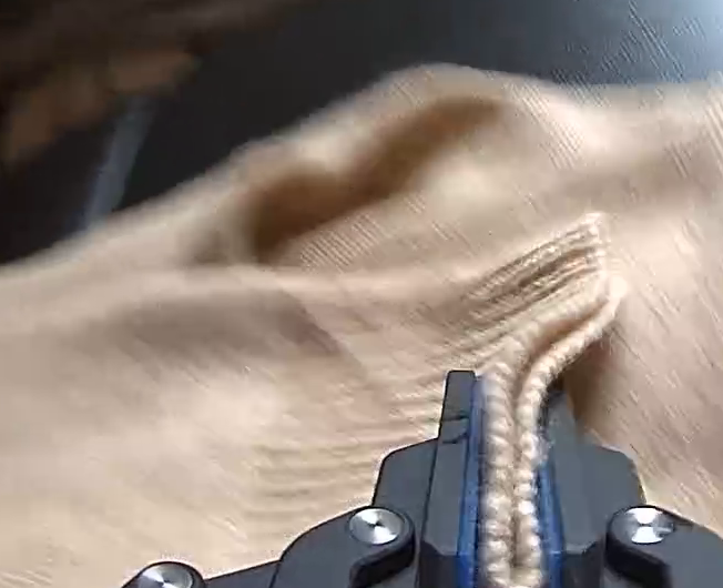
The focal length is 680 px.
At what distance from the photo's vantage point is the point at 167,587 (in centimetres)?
7.4

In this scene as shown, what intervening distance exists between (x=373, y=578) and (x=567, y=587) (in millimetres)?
23

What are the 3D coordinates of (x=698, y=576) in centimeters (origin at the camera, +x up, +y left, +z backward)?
(-3.3, -3.6, -6.6)

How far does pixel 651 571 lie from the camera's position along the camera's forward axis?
0.232 ft

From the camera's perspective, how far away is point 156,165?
35.7 centimetres

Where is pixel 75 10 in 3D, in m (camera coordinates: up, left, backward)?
(0.325, 0.363, -0.735)

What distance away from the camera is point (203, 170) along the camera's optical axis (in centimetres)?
33.1

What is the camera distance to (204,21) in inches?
23.78

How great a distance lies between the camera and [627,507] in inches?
3.24

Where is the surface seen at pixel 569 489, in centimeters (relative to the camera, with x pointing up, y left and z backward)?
(-2.7, -2.7, -8.8)

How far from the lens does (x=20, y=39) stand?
2.686 feet

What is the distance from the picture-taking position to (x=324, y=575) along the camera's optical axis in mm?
74

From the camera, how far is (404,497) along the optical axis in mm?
90

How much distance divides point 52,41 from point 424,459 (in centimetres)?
83.1
